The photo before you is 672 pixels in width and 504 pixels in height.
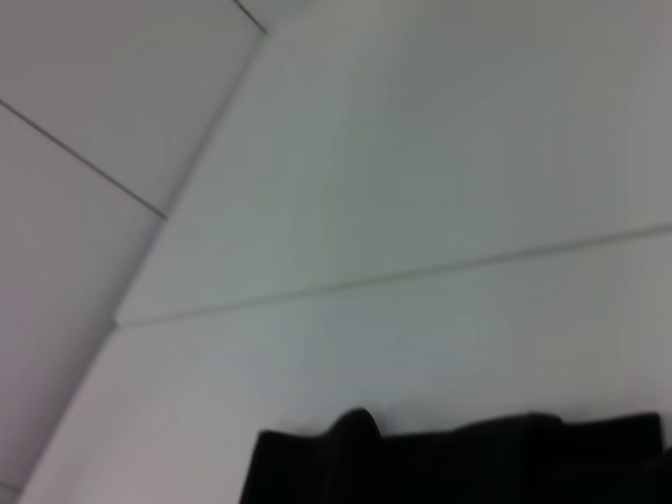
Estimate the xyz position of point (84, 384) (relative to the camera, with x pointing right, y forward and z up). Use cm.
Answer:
(-30.9, 76.9, -15.8)

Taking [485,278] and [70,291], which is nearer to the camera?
[485,278]

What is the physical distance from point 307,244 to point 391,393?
0.222m

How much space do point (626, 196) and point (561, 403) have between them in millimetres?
133

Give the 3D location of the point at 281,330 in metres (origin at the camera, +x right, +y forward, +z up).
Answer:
(-0.052, 0.547, -0.066)

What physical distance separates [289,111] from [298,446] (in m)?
0.509

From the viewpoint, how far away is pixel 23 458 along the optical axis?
0.775m

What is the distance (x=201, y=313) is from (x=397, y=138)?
274mm

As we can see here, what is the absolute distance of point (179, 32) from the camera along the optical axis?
0.985 meters

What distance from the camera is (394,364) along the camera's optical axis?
1.409 feet

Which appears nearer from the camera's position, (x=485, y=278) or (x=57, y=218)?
(x=485, y=278)

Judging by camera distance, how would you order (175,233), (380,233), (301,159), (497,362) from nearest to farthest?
1. (497,362)
2. (380,233)
3. (301,159)
4. (175,233)

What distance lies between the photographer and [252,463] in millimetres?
457

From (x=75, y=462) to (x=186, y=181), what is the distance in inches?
17.33

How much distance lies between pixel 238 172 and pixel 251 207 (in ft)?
0.357

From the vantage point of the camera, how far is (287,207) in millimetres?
676

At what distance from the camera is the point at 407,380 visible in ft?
1.352

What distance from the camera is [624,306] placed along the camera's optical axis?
33.8 cm

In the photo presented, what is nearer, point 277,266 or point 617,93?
point 617,93

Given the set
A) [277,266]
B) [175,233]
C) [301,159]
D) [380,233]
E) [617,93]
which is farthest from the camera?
[175,233]

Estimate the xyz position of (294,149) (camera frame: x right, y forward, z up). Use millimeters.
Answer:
(-57, 752, 123)

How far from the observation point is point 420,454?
0.370m

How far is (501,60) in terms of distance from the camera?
560mm
